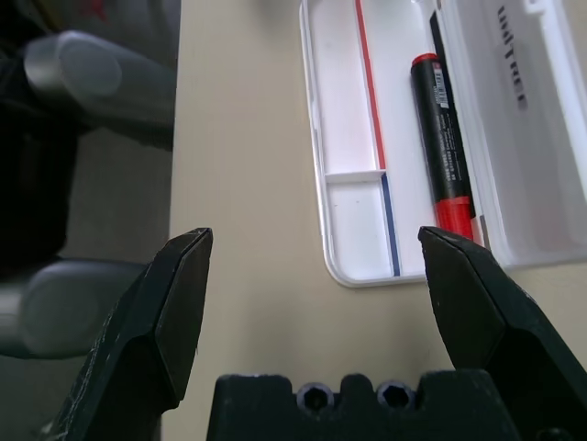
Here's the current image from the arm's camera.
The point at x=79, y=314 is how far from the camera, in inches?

about 12.8 in

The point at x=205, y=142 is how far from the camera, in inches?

about 8.8 in

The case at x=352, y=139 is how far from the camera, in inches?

about 8.7 in

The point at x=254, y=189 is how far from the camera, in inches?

about 8.5 in

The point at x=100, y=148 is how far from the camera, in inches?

about 40.1 in

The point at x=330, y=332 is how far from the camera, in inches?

about 7.8 in

